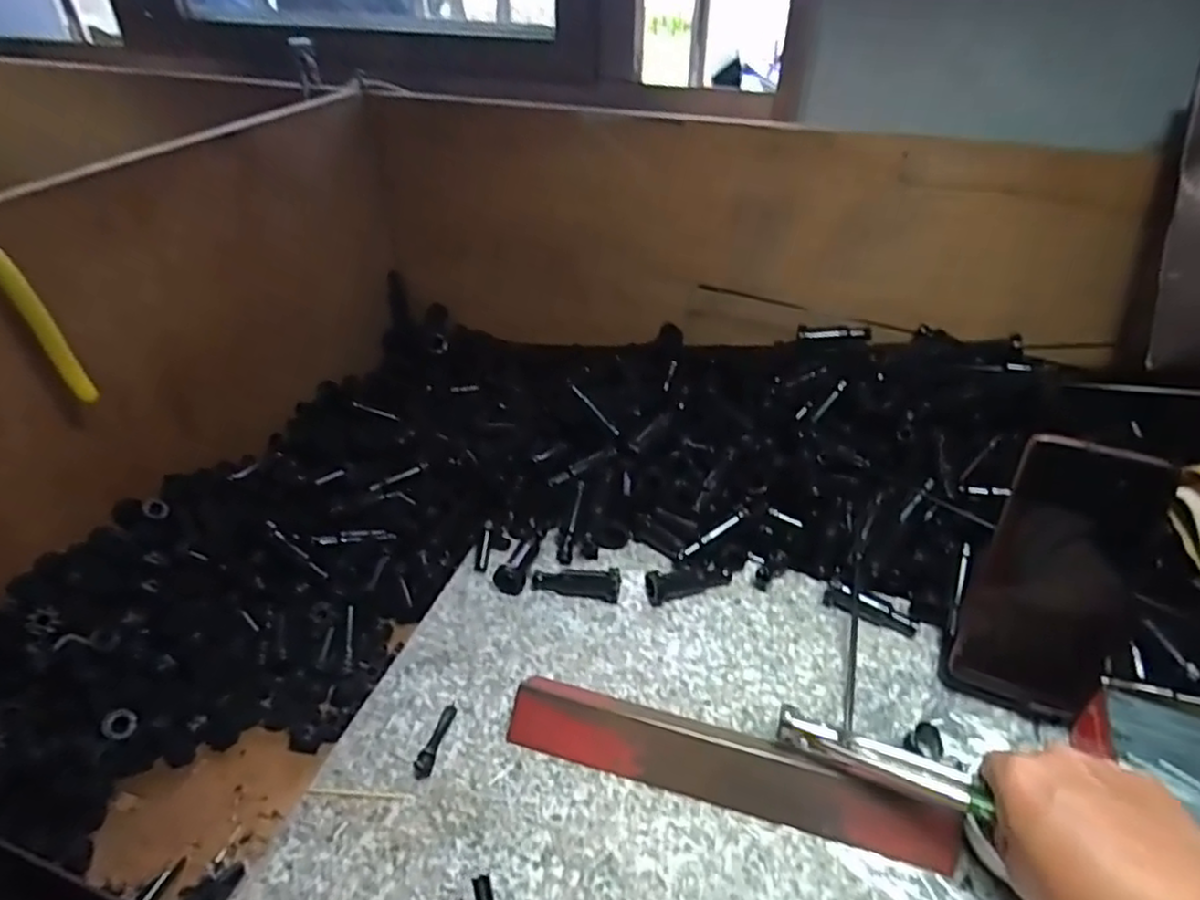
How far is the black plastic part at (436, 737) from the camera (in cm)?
43.0
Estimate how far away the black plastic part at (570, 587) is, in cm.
52.1
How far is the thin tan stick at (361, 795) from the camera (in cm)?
40.5
